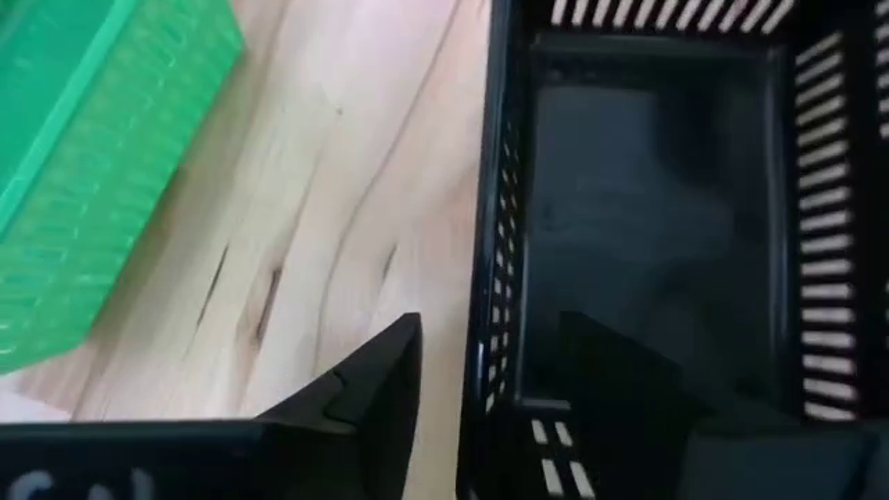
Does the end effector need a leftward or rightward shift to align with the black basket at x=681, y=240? Right.
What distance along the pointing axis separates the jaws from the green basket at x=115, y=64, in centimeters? About 3.5 centimeters.
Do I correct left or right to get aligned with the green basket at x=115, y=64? Left.
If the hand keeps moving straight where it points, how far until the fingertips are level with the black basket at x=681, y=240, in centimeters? About 4.5 centimeters.
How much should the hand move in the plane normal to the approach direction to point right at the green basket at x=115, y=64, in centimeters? Left by 10.1 centimeters / up by 6.3 centimeters.
